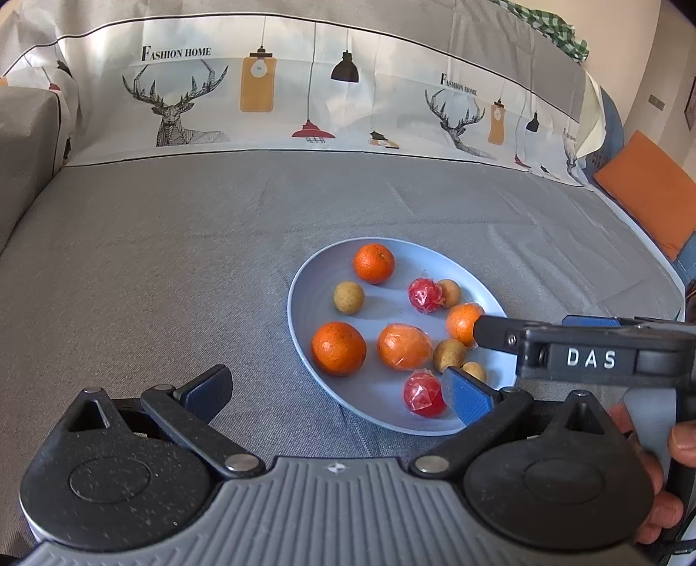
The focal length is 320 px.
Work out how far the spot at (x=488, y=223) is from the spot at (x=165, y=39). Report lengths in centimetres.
63.3 cm

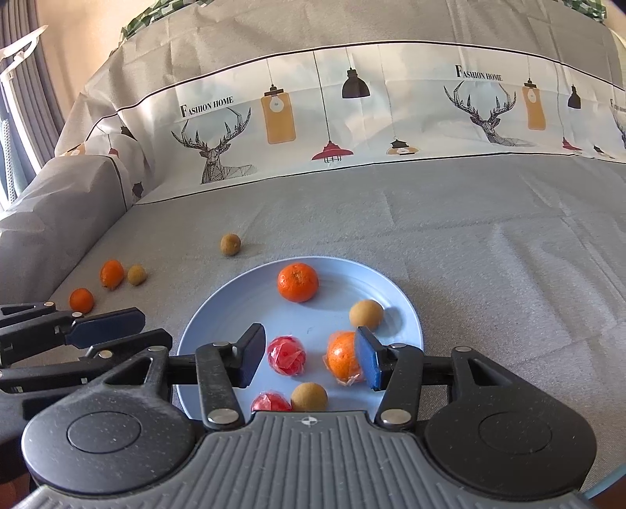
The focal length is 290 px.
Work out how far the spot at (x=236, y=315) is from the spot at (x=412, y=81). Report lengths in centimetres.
56.8 cm

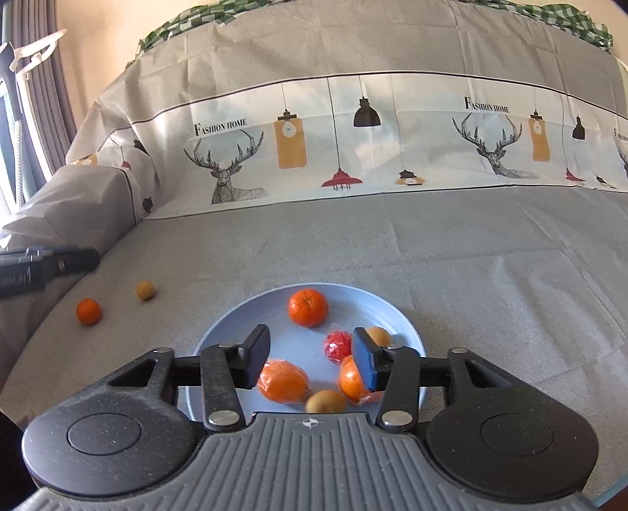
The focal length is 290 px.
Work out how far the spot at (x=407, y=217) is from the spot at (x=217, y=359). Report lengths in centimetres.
41.2 cm

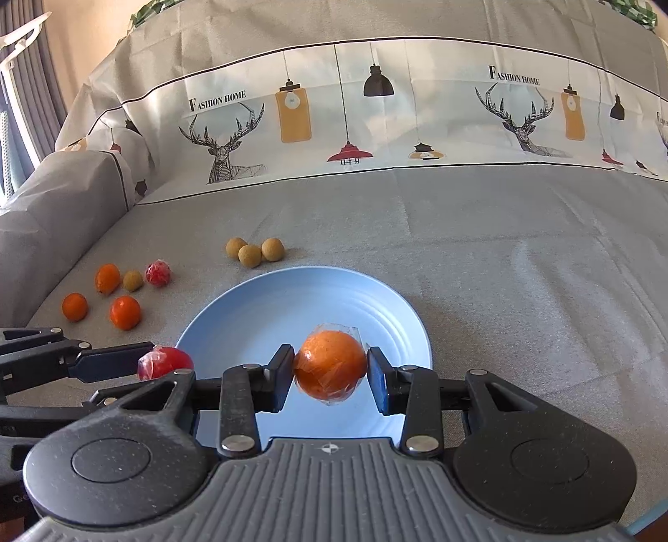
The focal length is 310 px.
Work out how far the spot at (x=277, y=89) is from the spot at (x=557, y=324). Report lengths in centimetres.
59.6 cm

